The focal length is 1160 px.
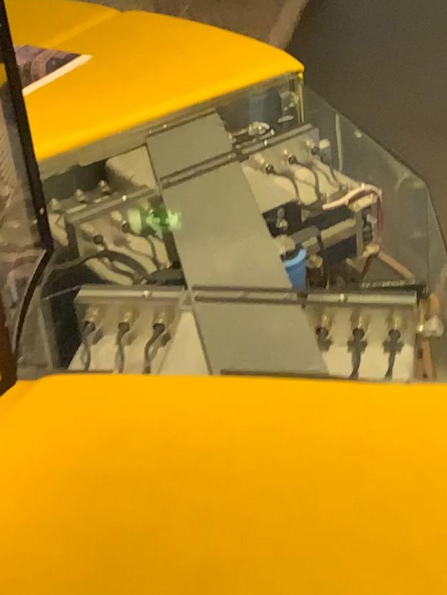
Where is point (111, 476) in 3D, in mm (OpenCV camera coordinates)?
(-112, 181, 1242)

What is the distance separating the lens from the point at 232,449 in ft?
4.12

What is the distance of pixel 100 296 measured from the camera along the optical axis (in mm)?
1640

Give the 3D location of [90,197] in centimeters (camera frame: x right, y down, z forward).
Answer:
(-21, -16, 188)

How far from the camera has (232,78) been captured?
2.10 m

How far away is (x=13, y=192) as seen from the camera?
1.52 metres

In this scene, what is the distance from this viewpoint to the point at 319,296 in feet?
5.08

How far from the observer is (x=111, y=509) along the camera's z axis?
1.20m

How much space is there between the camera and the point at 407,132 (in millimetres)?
2906

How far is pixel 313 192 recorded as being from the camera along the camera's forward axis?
182cm

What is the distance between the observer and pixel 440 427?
1.24m
